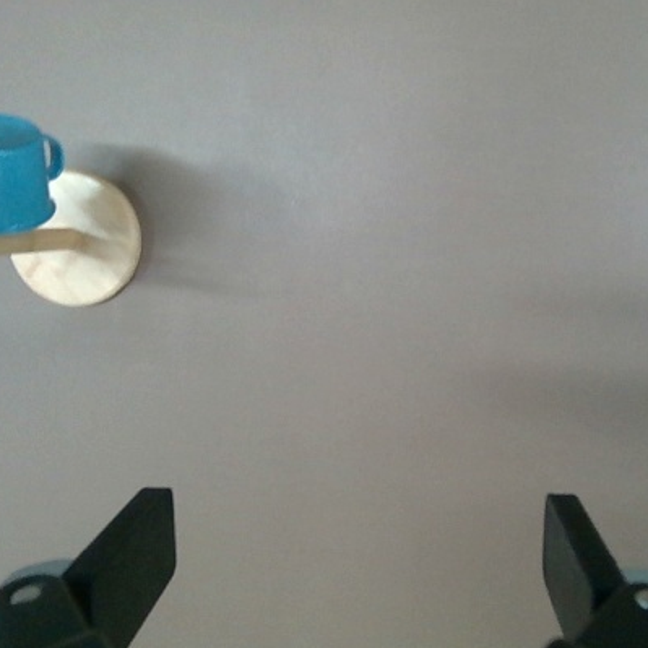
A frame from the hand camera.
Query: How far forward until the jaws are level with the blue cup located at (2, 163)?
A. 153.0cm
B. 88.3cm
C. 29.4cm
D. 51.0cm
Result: C
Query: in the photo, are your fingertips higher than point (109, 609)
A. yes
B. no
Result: A
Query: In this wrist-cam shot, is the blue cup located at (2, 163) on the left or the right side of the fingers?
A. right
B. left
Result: B
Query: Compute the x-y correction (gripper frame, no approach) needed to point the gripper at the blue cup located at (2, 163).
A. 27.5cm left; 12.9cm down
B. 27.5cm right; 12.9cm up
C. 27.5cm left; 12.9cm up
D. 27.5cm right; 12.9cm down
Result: C
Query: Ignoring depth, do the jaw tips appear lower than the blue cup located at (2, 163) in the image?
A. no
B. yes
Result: B
